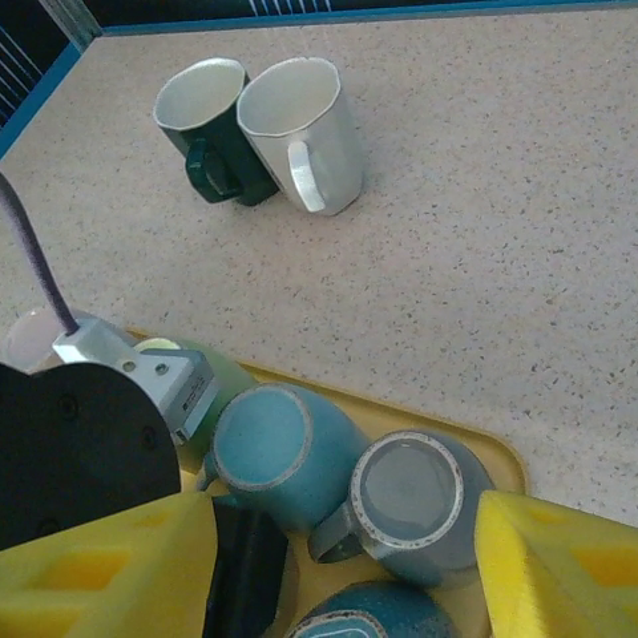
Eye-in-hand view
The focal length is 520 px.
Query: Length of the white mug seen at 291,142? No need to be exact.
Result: 125 millimetres
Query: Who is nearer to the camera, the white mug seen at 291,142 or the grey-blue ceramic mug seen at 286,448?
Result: The grey-blue ceramic mug
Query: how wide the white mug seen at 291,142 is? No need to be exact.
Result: 74 millimetres
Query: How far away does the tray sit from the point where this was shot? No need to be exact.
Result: 363 millimetres
